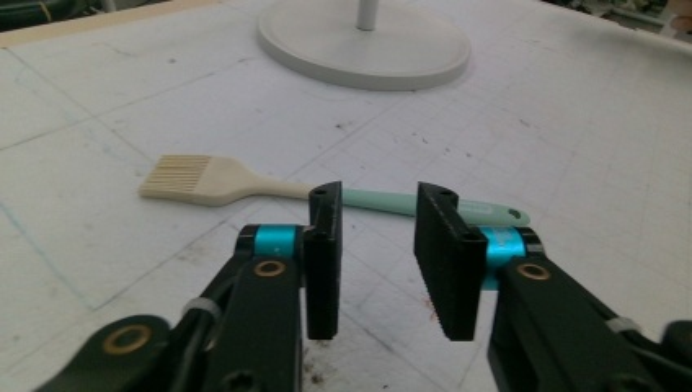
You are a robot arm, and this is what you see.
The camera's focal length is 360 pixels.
Let me know the depth of the table mat at 572,129.

Approximately 27.4 centimetres.

What's the camera's distance to the pastry brush at 372,200?

Approximately 18.9 centimetres.

Compute the depth of point 172,244 in camera coordinates.

Approximately 16.1 centimetres.

Of point 343,345 and point 513,170, which has the smaller depth?

Point 343,345.

Point 44,191 is less than 27 centimetres from camera, true?

Yes.

point 82,175 further from lens than point 299,247

Yes.

In this picture, how far from the camera is point 188,62?

Approximately 28.4 centimetres.

